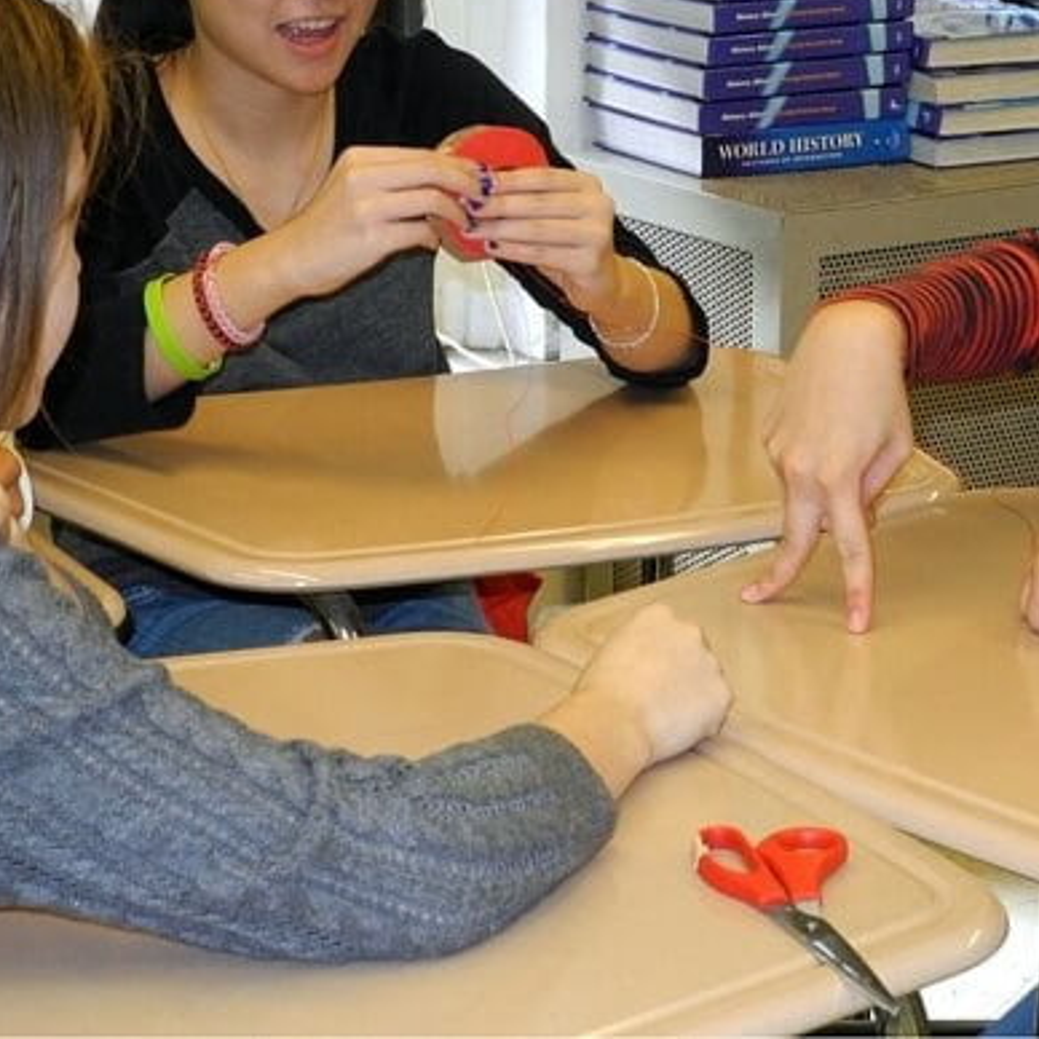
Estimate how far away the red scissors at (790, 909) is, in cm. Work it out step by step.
Opposite edges: (695, 842), (900, 1001)
True size across the line of sight ≈ 13.4 cm
Size in the image = sqrt((900 - 695)^2 + (1001 - 842)^2) = 259 px
Focal length ≈ 2560 px
Depth = focal length * true size / size in the image = 2560 * 13.4 / 259 = 132.4 cm
